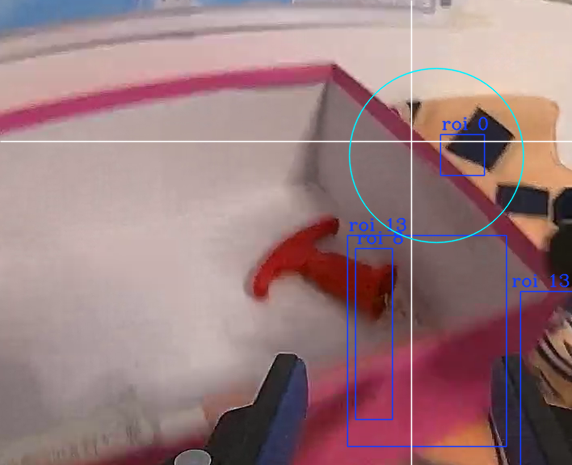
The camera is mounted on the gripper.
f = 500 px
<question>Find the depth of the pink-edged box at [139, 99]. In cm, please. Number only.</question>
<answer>30.8</answer>
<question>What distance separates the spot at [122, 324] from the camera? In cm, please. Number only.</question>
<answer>29.2</answer>
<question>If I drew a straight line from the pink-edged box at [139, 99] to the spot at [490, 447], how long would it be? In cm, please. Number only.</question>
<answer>29.7</answer>
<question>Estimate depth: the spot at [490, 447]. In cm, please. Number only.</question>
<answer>23.4</answer>
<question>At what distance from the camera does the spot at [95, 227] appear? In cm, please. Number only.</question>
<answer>35.3</answer>
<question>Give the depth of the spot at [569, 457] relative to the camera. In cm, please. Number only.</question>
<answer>6.7</answer>
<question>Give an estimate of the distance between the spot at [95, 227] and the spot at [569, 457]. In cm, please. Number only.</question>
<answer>34.5</answer>
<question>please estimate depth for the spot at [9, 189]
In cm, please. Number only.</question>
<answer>30.5</answer>
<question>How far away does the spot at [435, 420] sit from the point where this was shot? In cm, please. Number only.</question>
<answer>21.4</answer>
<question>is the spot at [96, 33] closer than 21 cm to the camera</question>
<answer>no</answer>
